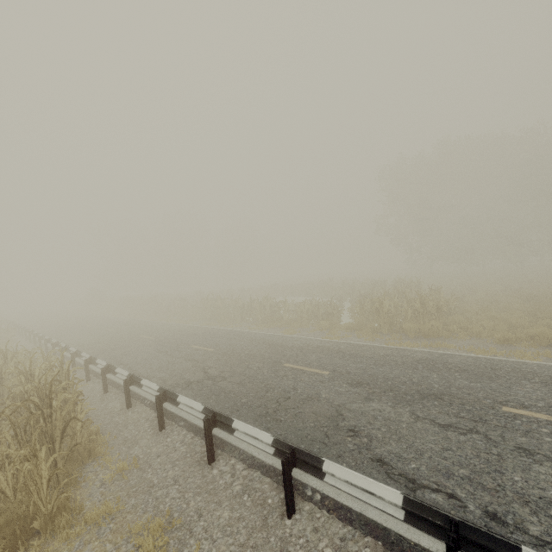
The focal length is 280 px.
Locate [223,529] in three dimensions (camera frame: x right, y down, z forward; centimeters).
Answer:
(-75, 363, 395)

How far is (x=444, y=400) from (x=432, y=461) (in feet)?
6.84

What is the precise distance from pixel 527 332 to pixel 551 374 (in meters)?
4.10

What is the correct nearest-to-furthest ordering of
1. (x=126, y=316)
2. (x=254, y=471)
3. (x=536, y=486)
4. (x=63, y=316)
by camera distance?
1. (x=536, y=486)
2. (x=254, y=471)
3. (x=126, y=316)
4. (x=63, y=316)

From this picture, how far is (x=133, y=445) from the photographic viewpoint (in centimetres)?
621

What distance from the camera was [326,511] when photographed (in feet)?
13.1

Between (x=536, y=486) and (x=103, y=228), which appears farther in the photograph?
(x=103, y=228)

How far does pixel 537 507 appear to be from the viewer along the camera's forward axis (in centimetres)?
355

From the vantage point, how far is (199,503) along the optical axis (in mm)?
4445

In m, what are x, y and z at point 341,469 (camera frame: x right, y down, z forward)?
(0.87, 2.59, 3.70)

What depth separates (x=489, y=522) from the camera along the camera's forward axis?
3.45 m

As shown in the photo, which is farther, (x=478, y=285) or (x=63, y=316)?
(x=63, y=316)

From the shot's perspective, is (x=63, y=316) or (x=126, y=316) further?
(x=63, y=316)

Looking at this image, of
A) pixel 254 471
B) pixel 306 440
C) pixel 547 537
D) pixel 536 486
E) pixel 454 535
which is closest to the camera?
pixel 454 535

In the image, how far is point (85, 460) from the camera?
5.75m

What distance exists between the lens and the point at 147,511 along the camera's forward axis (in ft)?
14.4

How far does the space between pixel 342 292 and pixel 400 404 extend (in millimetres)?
20415

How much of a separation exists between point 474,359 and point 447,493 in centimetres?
598

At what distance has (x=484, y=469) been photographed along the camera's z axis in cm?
422

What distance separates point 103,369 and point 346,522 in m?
8.75
